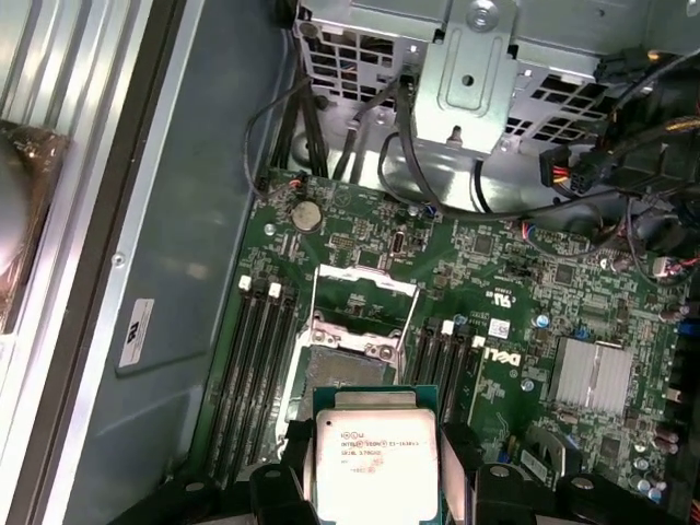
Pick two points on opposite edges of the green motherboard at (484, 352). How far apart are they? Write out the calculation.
Actual size ≈ 30.3 cm
Endpoints: (223, 326), (669, 371)
Size in the image = sqrt((669 - 223)^2 + (371 - 326)^2) = 448 px
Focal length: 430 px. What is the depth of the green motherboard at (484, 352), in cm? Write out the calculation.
Depth = focal length * actual size / size in the image = 430 * 30.3 / 448 = 29.1 cm
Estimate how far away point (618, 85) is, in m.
0.222
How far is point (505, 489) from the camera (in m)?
0.099
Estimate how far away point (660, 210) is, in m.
0.275
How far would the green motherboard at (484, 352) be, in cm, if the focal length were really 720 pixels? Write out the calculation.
Depth = focal length * actual size / size in the image = 720 * 30.3 / 448 = 48.7 cm
